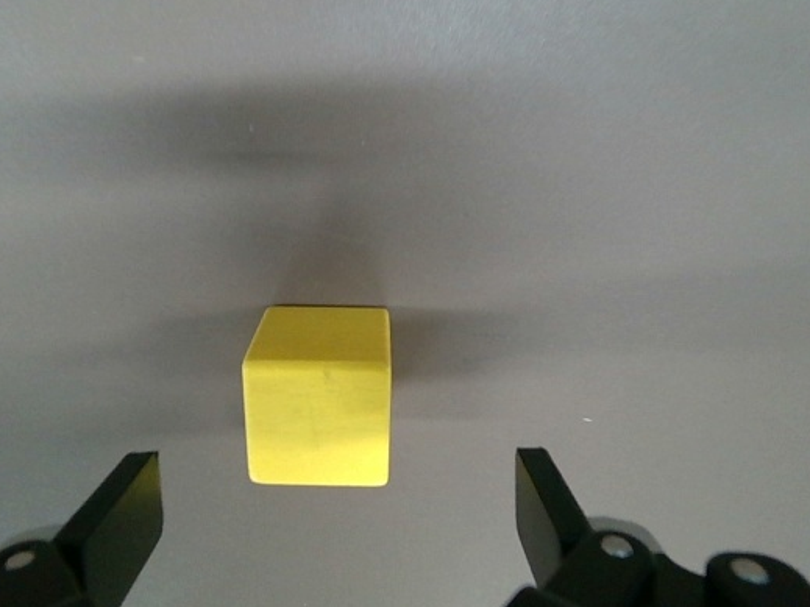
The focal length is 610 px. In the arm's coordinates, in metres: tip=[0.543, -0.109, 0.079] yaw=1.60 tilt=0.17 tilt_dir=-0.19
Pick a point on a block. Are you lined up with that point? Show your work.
Block: pixel (317, 394)
Going straight down, the gripper lands at: (348, 388)
Gap right in the picture ≈ -0.011 m
Gap up in the picture ≈ -0.002 m
Picture right, in the arm's axes = (cos(yaw), sin(yaw)) = (cos(1.60), sin(1.60)) = (-0.029, 1.000)
Picture up, in the arm's axes = (-sin(yaw), cos(yaw)) = (-1.000, -0.029)
Move = gap right · picture right + gap up · picture up = -0.011 · (-0.029, 1.000) + (-0.002) · (-1.000, -0.029) = (0.002, -0.011) m
New position = tip + move = (0.543, -0.109) + (0.002, -0.011) = (0.545, -0.120) m
Distance to move = √(0.002² + (-0.011)²) = 0.011 m
Lined up (within 0.02 m)? 0.011 < 0.02, so yes
